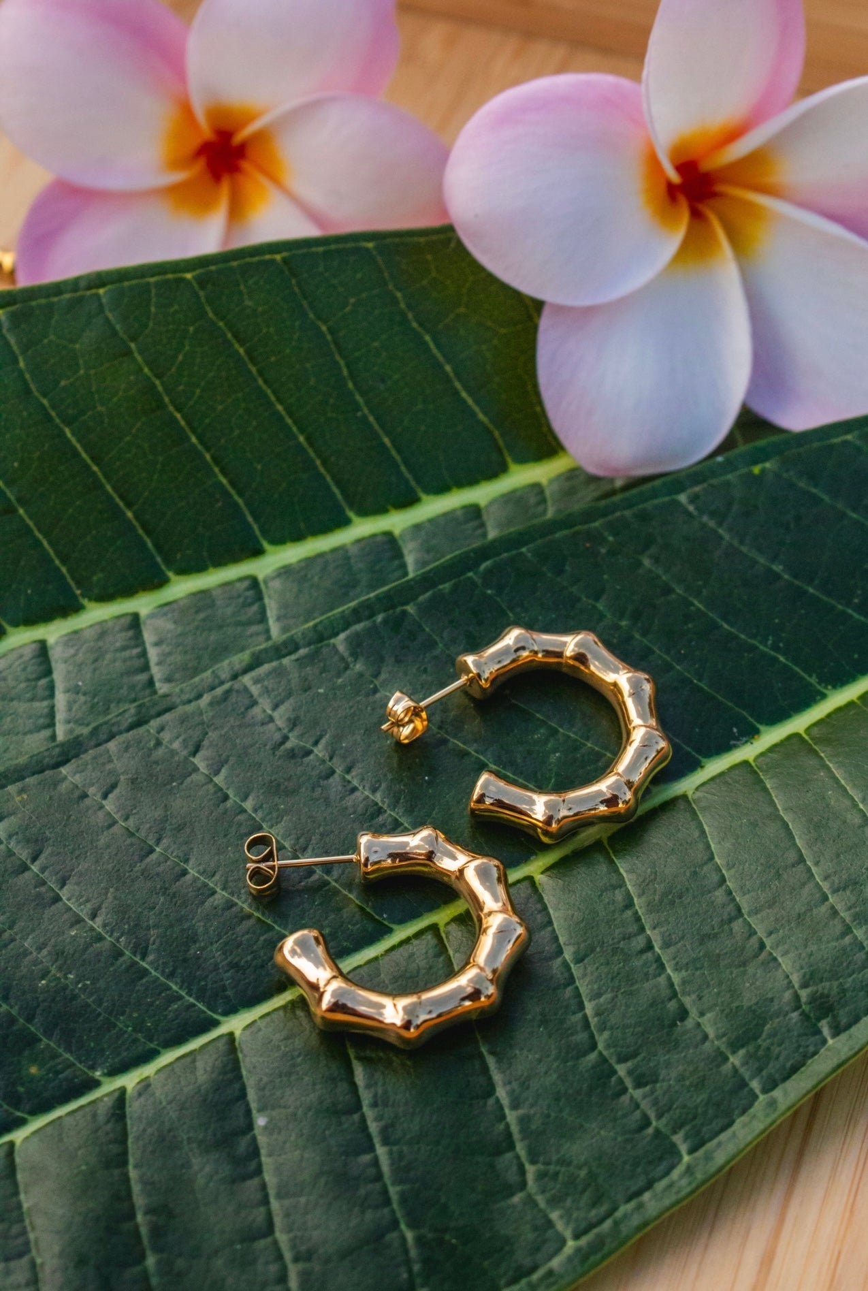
Operator: How wide does the plumeria petal near column 651, row 365 measure?
Robot: 0.9 inches
Operator: Give the true size of the earring post near column 302, row 863 along its longest axis.
Robot: 0.4 inches
Operator: What depth would a depth sensor at the camera report for the earring post near column 302, row 863?
Options: 26.2 inches | 10.4 inches | 6.6 inches | 16.5 inches
Robot: 6.6 inches
Operator: Can you measure the earring post near column 302, row 863 to the plumeria petal near column 651, row 365?
Options: 2.6 inches | 1.6 inches
Robot: 2.6 inches
